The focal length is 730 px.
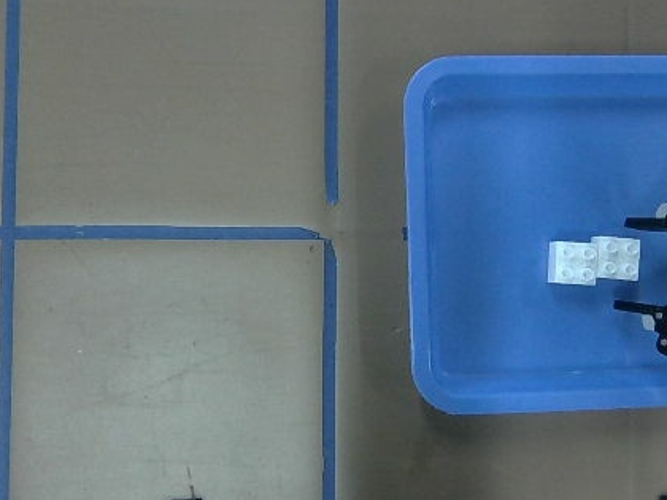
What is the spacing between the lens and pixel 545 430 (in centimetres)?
56.6

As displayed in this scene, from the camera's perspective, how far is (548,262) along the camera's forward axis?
0.565 m

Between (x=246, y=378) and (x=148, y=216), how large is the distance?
144 mm

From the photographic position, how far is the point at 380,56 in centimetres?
57.1

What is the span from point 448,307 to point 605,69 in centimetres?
21.7

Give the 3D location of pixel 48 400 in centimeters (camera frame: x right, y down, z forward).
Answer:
(-21.2, 11.2, 56.3)

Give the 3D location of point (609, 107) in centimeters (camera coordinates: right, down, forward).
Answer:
(21.9, -11.4, 57.1)

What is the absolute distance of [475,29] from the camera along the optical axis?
1.876 ft

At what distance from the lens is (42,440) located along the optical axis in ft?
1.845

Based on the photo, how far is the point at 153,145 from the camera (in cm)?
56.8

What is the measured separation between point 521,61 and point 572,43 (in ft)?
0.211

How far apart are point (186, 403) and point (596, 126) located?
0.384m

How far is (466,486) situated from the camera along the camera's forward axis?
56.4cm

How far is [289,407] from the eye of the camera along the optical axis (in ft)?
1.853

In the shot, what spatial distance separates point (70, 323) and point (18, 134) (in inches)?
5.81

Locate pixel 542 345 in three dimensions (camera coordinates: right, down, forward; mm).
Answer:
(163, 75, 567)

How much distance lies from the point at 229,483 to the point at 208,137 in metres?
0.263

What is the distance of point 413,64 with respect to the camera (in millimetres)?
571
